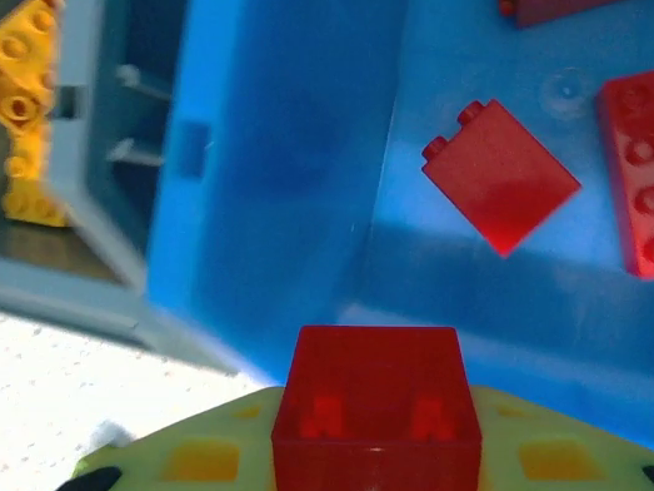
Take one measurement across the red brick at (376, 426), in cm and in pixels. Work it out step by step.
True size: about 2.8 cm
Edge pixels: (274, 426), (479, 426)
Apparent size = 479 - 274 = 205 px
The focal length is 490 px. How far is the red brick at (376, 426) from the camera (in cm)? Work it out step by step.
Distance from the camera = focal length * true size / apparent size = 490 * 2.8 / 205 = 6.7 cm
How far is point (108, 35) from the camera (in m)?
0.094
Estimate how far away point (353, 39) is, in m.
0.138
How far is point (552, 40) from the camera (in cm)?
17.5
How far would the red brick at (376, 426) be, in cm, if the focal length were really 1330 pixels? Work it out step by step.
Distance from the camera = focal length * true size / apparent size = 1330 * 2.8 / 205 = 18.2 cm
